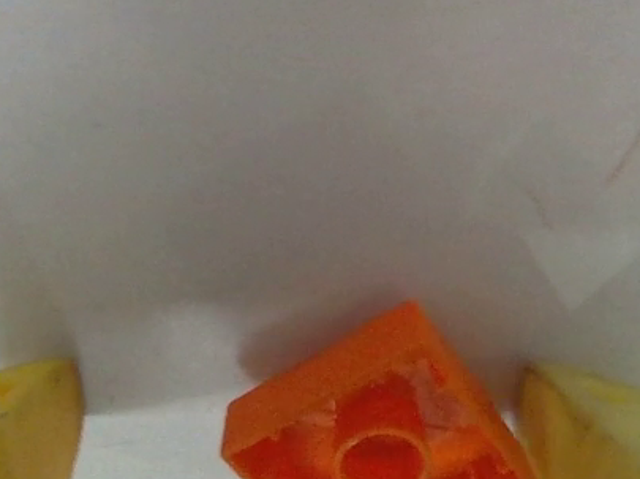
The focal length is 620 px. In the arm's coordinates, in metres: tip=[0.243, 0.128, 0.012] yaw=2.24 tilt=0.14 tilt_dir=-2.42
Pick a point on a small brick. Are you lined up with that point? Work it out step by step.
Small brick: at (380, 463)
Spot straight below the gripper: (298, 392)
Gap right in the picture ≈ 0.011 m
Gap up in the picture ≈ -0.004 m
Picture right, in the arm's axes = (cos(yaw), sin(yaw)) = (cos(2.24), sin(2.24)) = (-0.620, 0.784)
Picture up, in the arm's axes = (-sin(yaw), cos(yaw)) = (-0.784, -0.620)
Move = gap right * picture right + gap up * picture up = 0.011 * (-0.620, 0.784) + (-0.004) * (-0.784, -0.620) = (-0.004, 0.011) m
New position = tip + move = (0.243, 0.128) + (-0.004, 0.011) = (0.239, 0.139) m
Distance to move = sqrt((-0.004)^2 + 0.011^2) = 0.012 m
Lined up (within 0.02 m)? 0.012 < 0.02, so yes
